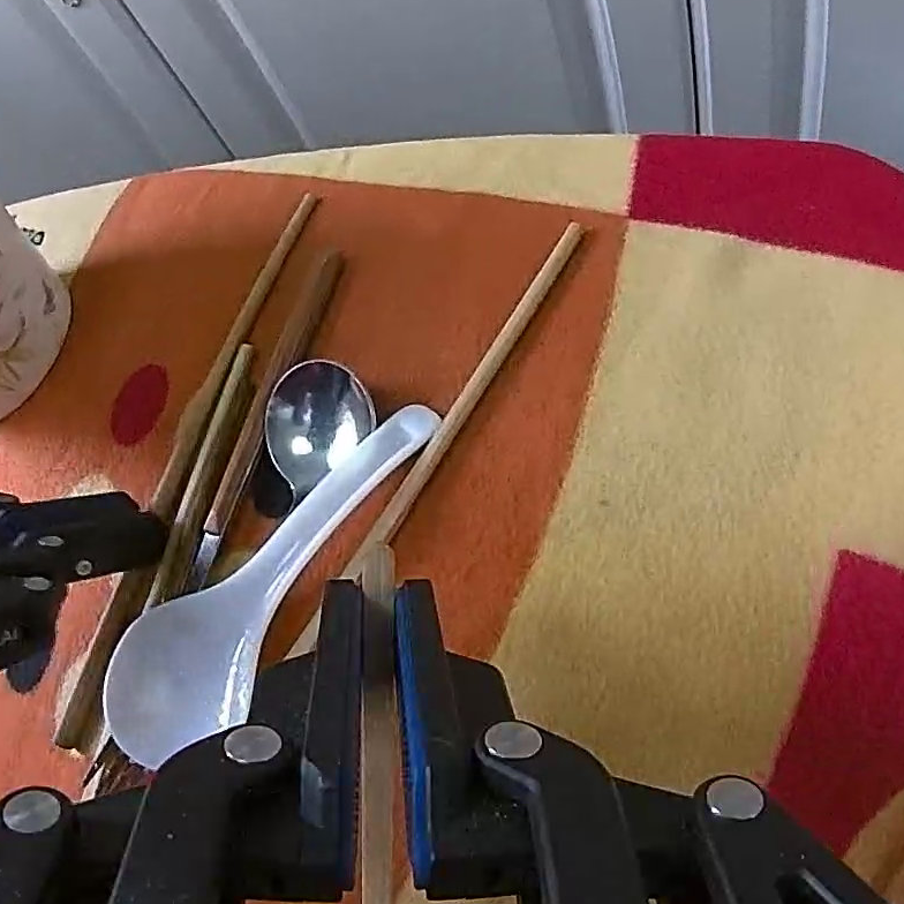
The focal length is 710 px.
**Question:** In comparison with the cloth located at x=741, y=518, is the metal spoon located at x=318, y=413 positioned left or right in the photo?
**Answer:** Left.

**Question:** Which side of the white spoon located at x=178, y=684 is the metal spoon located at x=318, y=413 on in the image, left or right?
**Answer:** Right.

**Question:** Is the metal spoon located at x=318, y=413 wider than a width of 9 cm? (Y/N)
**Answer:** N.

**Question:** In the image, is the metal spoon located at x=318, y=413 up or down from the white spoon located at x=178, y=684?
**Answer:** Up.

